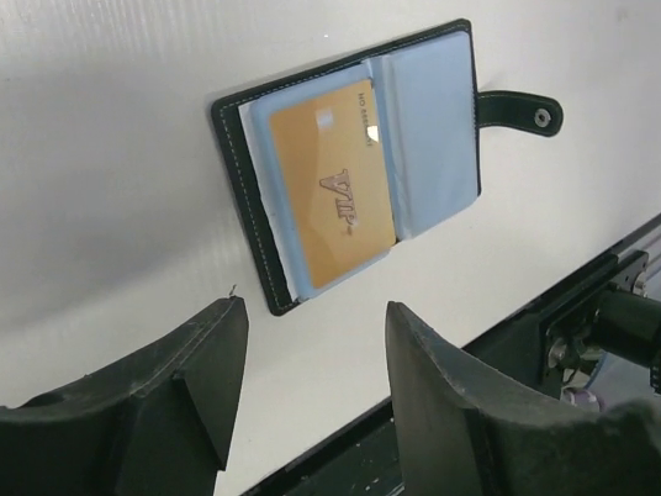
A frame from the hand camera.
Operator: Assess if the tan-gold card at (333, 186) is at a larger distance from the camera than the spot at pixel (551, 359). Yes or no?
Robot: no
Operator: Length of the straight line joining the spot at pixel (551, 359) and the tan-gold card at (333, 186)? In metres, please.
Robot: 0.317 m
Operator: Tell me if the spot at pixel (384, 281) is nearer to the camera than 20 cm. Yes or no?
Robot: no
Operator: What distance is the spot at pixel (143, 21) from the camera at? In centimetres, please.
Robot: 16.4 cm
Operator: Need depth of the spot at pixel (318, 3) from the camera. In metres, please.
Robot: 0.203 m
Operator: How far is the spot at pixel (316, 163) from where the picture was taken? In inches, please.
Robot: 8.3 in
